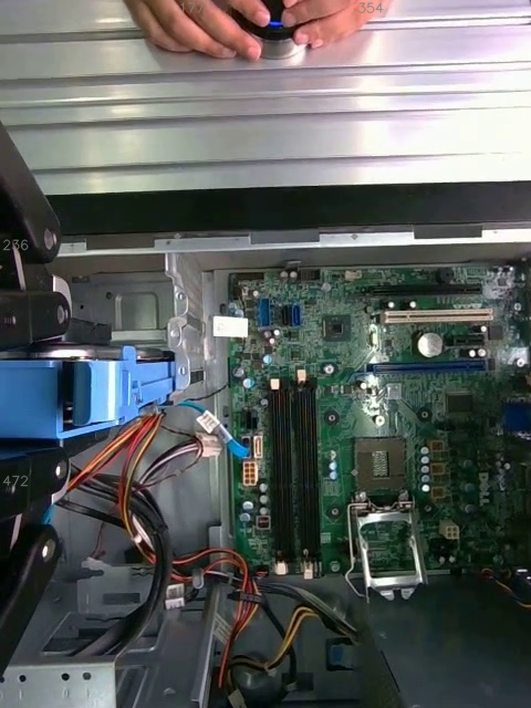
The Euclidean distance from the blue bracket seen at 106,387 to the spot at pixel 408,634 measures 27.2 cm.
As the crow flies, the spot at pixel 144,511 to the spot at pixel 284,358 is 15.3 cm.
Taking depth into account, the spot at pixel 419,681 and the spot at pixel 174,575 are 17.2 cm apart.
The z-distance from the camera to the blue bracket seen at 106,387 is 11.8 cm.
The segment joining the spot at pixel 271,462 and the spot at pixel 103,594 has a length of 15.0 cm.
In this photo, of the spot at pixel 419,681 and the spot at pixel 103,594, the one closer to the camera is the spot at pixel 419,681.
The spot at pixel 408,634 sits 27.9 cm from the camera.
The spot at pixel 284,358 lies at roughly 34.9 cm from the camera.
